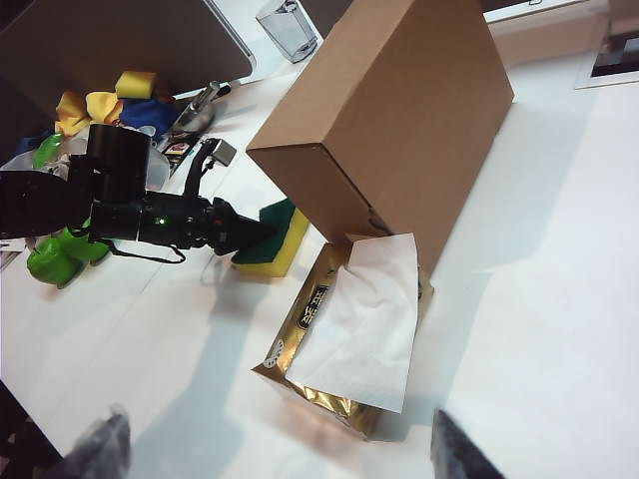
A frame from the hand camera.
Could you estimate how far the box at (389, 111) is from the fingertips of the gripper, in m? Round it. 0.28 m.
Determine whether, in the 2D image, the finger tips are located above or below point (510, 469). Above.
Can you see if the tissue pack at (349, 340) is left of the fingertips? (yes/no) No.
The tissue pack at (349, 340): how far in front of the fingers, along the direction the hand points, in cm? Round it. 19 cm.
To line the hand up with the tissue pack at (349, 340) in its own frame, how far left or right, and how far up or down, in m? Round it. Right: 0.02 m, down: 0.16 m.
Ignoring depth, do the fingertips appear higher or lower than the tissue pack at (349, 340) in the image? Lower.
